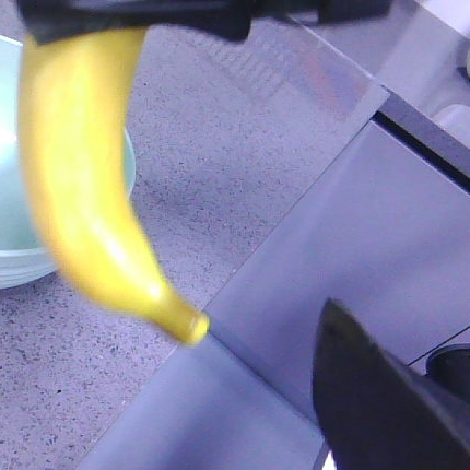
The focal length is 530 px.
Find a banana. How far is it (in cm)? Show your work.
Position in the image: (74, 79)
Opposite edges: (70, 38), (130, 312)
Apparent size = sqrt((130 - 70)^2 + (312 - 38)^2) = 280 px
Real size: about 9.7 cm
Depth = focal length * real size / apparent size = 530 * 9.7 / 280 = 18.4 cm
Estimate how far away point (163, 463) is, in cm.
107.4
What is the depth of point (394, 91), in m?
0.856
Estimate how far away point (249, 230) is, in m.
0.519
